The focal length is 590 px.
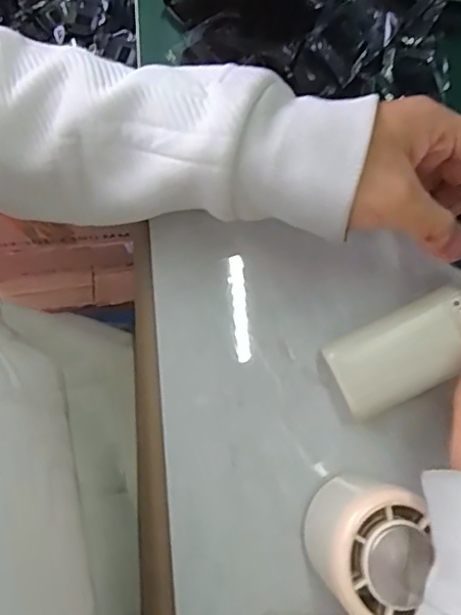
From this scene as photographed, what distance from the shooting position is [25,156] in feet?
0.902

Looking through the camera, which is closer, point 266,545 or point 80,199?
point 80,199

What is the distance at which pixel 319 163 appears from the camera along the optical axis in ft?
0.813

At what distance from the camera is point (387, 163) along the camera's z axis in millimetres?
247

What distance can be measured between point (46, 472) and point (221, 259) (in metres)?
0.134

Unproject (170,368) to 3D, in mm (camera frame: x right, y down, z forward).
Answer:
(-33, 31, 335)

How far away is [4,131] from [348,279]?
204mm

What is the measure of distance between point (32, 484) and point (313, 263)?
0.181 metres

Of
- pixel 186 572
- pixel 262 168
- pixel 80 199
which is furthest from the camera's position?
pixel 186 572

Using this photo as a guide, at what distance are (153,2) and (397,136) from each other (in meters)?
0.210

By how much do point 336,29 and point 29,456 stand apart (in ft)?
0.971

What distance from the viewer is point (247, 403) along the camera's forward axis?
1.104 ft

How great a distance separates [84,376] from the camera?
0.422 m

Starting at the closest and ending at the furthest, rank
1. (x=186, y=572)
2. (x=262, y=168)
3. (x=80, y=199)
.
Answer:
1. (x=262, y=168)
2. (x=80, y=199)
3. (x=186, y=572)

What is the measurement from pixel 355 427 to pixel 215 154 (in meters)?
0.171

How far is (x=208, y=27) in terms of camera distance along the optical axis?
1.143 feet

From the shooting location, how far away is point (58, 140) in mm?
271

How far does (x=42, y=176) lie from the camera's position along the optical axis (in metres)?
0.283

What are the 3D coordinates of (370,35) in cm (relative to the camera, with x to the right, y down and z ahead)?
(9.0, -17.4, 34.9)

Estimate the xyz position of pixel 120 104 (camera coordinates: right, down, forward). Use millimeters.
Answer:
(-52, -94, 261)

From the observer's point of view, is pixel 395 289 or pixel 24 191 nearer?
pixel 24 191

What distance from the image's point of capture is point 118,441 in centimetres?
42.4

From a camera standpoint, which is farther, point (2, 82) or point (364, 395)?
point (364, 395)
